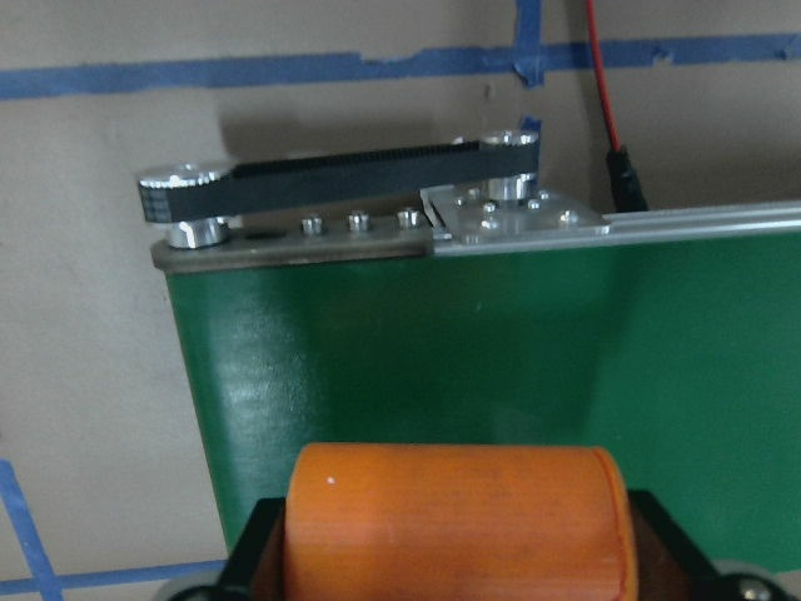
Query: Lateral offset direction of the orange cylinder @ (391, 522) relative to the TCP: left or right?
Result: left
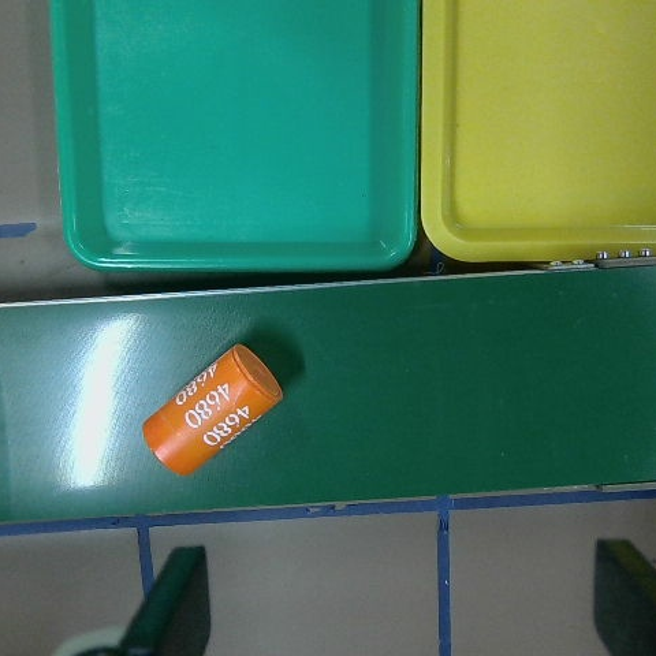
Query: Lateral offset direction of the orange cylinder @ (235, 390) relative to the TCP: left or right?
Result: left
